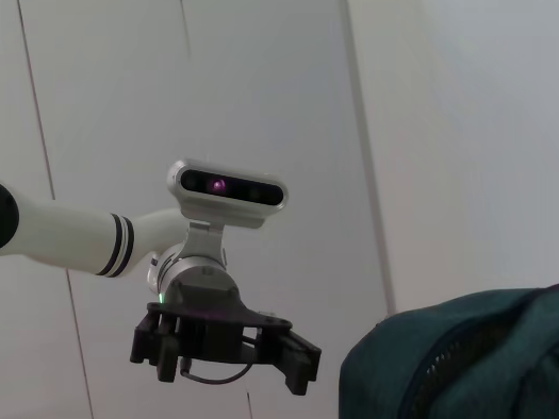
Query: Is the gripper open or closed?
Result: The gripper is open.
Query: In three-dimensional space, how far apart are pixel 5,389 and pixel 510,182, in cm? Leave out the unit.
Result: 123.7
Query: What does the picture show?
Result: A white robot arm with a camera and a dark gripper is in front of a pale wall, with a dark teal fabric item with a zipper at the lower right.
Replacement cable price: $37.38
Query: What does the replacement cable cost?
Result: The replacement cable costs $37.38.
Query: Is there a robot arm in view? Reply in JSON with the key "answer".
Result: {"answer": "yes"}
